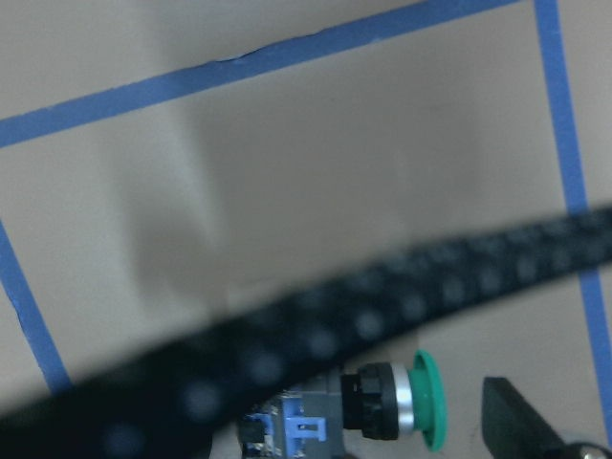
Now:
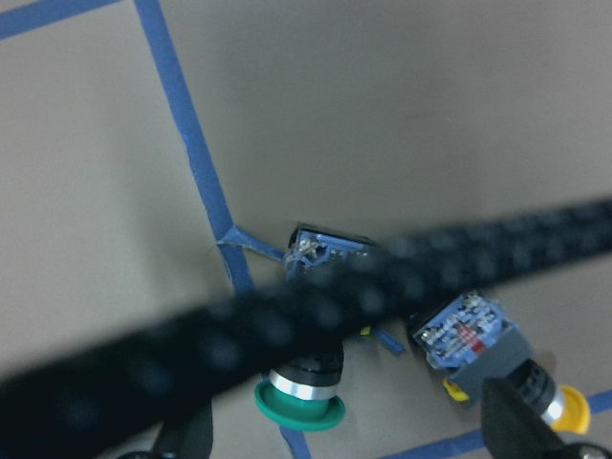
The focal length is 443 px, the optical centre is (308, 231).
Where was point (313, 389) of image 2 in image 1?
out of view
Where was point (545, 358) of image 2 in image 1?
out of view
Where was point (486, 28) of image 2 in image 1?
[327, 193]
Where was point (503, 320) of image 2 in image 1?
out of view
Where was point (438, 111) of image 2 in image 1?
[280, 272]
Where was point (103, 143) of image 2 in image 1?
out of view
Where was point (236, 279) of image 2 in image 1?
hidden
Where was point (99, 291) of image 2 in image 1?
out of view
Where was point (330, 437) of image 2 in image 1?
out of view
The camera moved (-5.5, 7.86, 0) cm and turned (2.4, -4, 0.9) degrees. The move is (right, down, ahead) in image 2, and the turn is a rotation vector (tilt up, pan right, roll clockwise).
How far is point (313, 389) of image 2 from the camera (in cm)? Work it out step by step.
In image 1: out of view, so can't triangulate
Depth by eye ~ 17.6 cm
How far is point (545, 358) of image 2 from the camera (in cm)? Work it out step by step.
In image 1: out of view, so can't triangulate
Depth by eye ~ 21.1 cm
